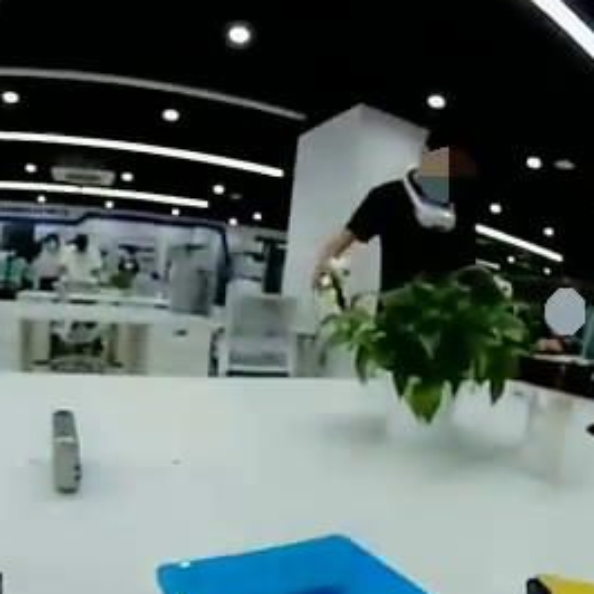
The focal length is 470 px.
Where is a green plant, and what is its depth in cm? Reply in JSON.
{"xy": [449, 333], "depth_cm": 73.1}
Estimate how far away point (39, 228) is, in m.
5.108
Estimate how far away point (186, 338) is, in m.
2.831
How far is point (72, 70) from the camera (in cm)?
301.4
